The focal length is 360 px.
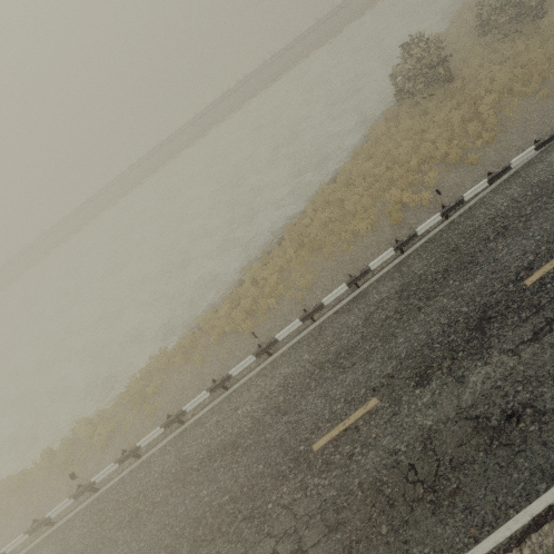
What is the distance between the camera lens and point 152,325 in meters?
20.0

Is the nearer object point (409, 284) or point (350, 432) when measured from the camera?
point (350, 432)

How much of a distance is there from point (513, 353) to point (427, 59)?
48.9 ft

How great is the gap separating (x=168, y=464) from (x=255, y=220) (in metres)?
12.5

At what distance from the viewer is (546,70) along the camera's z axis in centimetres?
1367

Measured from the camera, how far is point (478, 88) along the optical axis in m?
14.8

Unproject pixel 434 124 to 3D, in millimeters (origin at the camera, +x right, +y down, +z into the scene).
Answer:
(7402, -7199, 15596)

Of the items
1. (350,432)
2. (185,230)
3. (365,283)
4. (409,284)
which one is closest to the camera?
(350,432)

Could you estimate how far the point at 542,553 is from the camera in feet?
22.1

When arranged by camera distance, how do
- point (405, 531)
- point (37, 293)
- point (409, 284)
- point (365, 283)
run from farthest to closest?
point (37, 293), point (365, 283), point (409, 284), point (405, 531)

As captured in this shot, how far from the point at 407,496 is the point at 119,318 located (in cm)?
1923

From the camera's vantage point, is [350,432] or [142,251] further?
[142,251]

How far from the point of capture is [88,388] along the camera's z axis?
19.9 meters

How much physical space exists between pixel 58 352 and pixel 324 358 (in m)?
20.2

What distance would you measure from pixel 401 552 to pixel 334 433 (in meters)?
2.91

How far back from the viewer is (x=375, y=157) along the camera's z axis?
16776 mm

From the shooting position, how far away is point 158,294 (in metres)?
21.9

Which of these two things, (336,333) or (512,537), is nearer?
(512,537)
